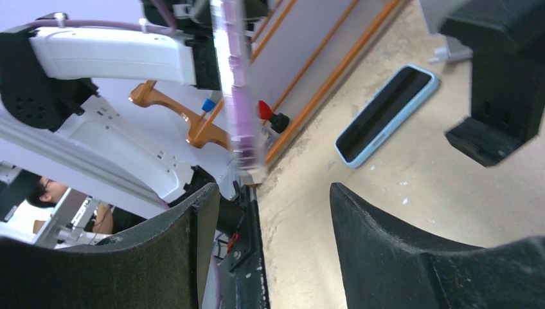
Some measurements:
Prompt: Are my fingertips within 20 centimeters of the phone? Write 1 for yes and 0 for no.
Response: 0

